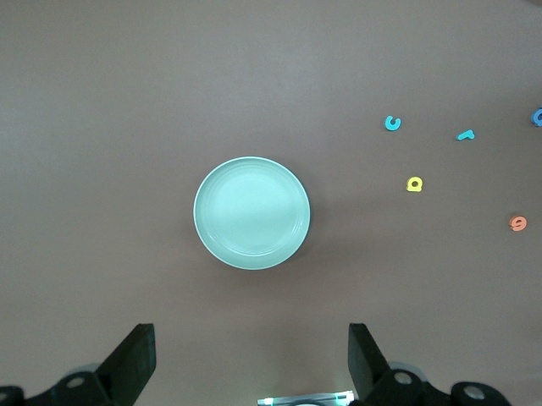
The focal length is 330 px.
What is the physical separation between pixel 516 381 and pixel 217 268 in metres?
0.625

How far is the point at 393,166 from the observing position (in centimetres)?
55.9

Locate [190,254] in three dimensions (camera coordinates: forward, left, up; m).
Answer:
(0.603, 0.152, -0.087)

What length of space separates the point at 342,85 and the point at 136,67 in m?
0.339

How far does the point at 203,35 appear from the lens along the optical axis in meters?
0.524

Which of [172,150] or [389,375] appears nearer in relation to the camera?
[389,375]

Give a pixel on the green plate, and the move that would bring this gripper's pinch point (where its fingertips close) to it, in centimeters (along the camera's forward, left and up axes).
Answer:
(252, 213), offset (41.3, 2.6, 5.0)

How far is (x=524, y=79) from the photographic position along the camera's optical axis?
52.5 cm

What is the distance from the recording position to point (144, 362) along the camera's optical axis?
5.43 inches

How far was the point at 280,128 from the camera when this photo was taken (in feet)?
1.810

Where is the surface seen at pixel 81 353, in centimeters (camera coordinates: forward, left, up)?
(65.3, 38.5, -29.4)

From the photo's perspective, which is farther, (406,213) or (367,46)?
(406,213)

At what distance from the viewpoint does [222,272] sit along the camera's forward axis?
0.609 meters

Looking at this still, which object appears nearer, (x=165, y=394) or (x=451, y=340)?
(x=451, y=340)

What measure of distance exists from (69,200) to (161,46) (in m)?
0.317

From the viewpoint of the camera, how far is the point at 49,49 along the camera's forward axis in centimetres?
53.5

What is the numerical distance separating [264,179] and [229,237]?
0.121 metres

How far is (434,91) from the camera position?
0.532 meters
